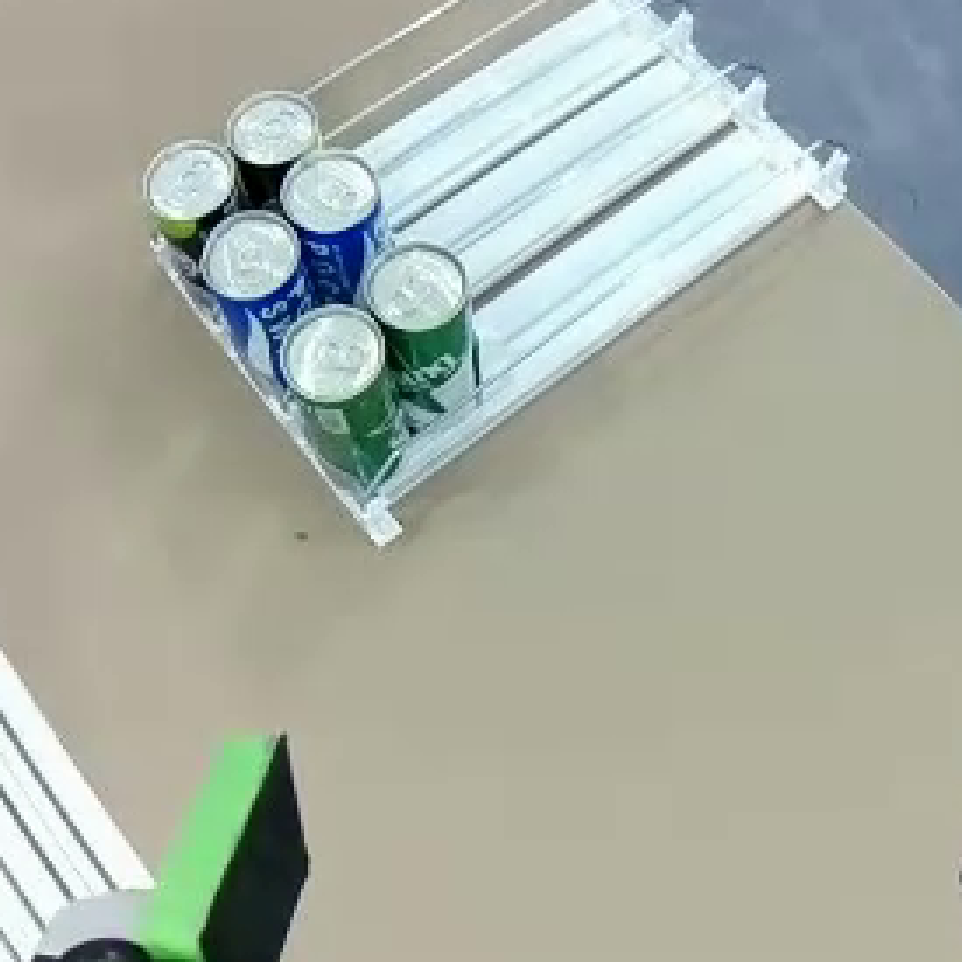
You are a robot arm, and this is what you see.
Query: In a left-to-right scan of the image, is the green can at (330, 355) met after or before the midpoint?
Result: Before.
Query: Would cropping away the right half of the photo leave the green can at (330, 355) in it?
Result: Yes.
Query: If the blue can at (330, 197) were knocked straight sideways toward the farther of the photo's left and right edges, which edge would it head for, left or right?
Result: Right.
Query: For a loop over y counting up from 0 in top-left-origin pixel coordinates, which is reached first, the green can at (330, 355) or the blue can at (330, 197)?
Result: The blue can.
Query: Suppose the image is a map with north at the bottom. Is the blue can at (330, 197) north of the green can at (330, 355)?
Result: No.
